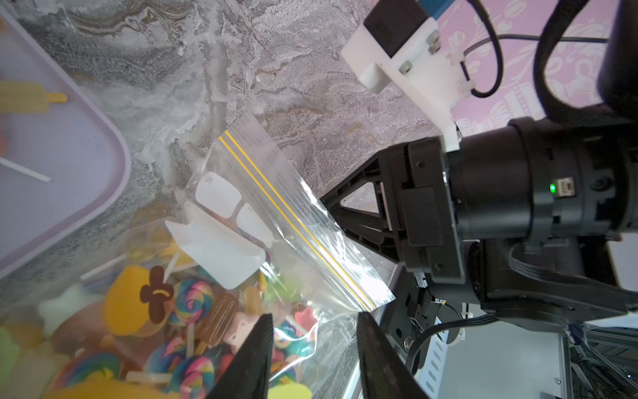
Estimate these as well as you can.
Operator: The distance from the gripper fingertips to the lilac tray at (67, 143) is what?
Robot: 6.5 in.
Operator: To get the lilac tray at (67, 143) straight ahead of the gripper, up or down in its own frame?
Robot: Up.
